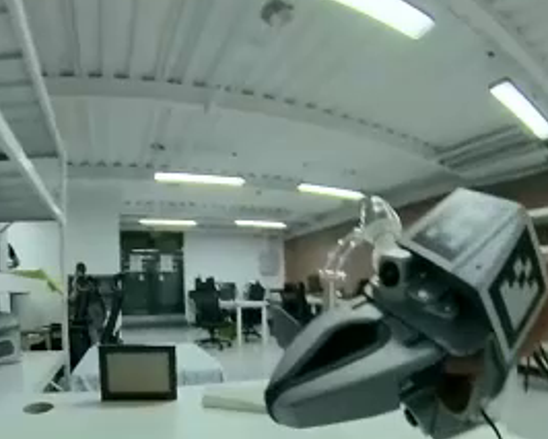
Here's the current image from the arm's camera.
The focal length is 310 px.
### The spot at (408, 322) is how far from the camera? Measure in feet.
0.6

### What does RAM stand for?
Random access memory

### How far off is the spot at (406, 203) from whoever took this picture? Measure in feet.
19.7

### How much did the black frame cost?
Can't tell from the photo

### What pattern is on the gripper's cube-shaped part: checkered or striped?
Checkered

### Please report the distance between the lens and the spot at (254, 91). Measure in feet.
10.8

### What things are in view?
Gripper, black frame, tables, office chairs, ceiling lights, shelving, clear curved object

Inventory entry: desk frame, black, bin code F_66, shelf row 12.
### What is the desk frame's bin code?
The desk frame's bin code is F_66.

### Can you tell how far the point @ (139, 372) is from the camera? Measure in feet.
1.6

